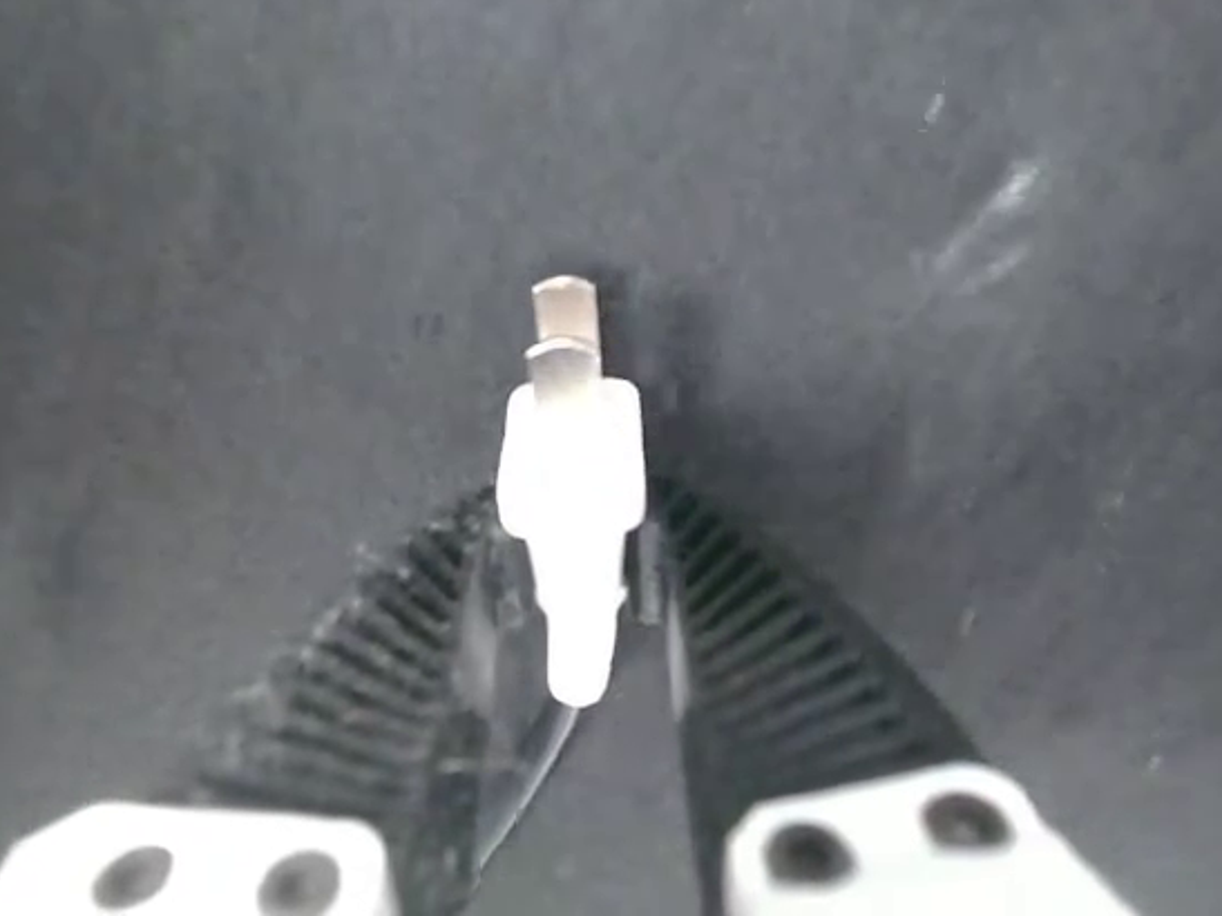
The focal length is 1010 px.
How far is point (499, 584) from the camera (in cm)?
11.3
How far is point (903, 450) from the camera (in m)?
0.12
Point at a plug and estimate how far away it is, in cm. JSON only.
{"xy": [573, 450], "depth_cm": 10.7}
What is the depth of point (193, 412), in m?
0.12
